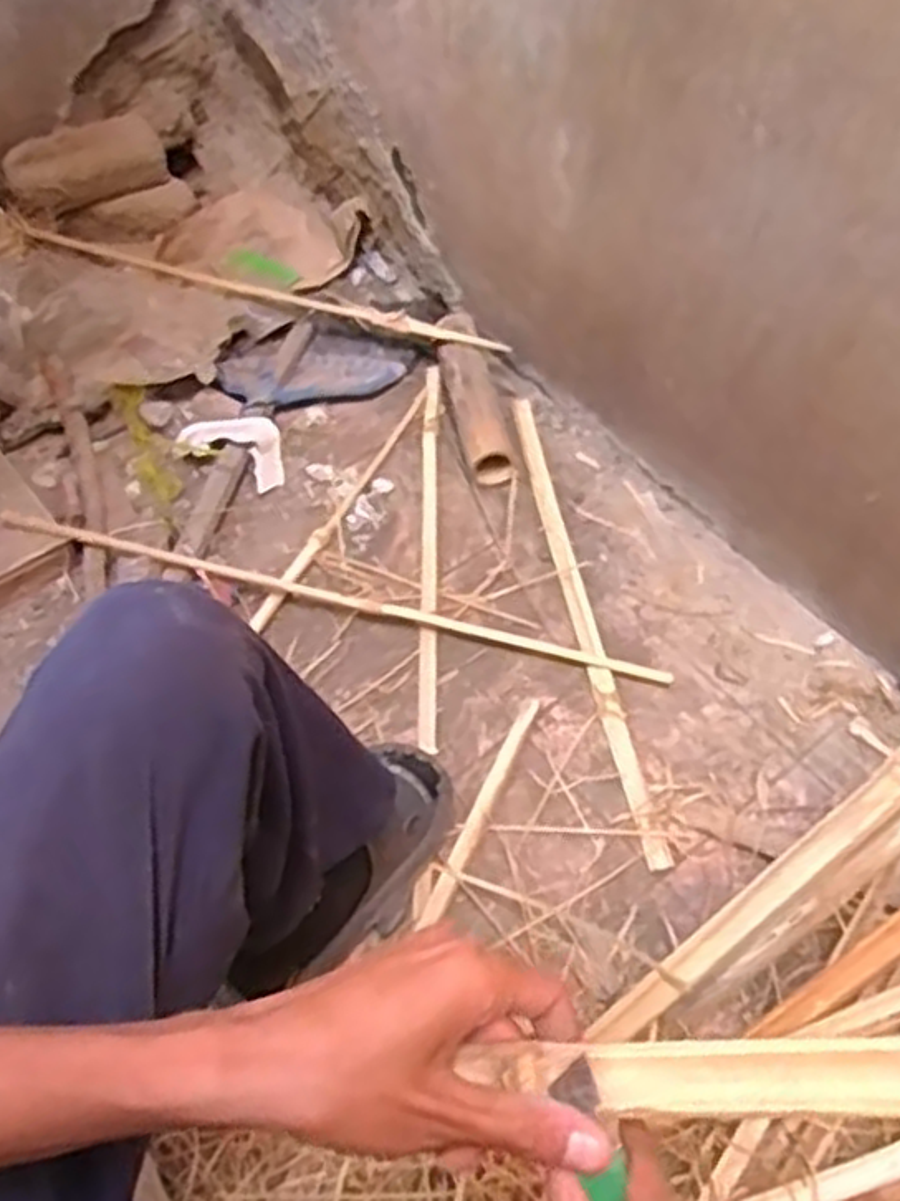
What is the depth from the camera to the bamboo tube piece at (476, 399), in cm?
133.2
